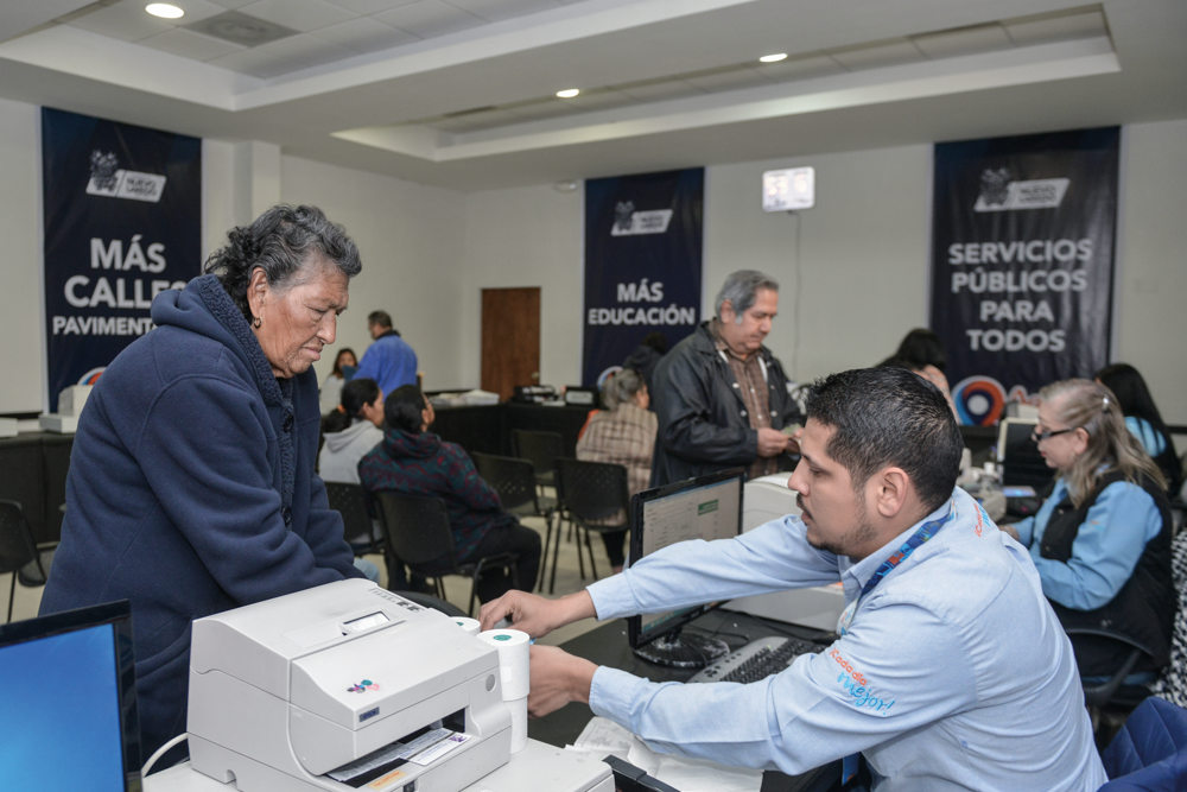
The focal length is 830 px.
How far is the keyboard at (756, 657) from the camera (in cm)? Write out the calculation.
Endpoints: (692, 682), (803, 640)
Actual span ~ 25.4 cm
Apparent span = sqrt((803 - 692)**2 + (682 - 640)**2) = 119 px
Depth = focal length * actual span / apparent span = 830 * 25.4 / 119 = 177.2 cm
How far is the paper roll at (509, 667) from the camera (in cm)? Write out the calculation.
Endpoints: (494, 628), (522, 698)
Actual span ~ 9.8 cm
Apparent span = sqrt((522 - 494)**2 + (698 - 628)**2) = 75 px
Depth = focal length * actual span / apparent span = 830 * 9.8 / 75 = 108.5 cm
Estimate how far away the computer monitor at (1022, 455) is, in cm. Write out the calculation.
Endpoints: (1036, 418), (1036, 492)
Actual span ~ 35.8 cm
Apparent span = 492 - 418 = 74 px
Depth = focal length * actual span / apparent span = 830 * 35.8 / 74 = 401.5 cm
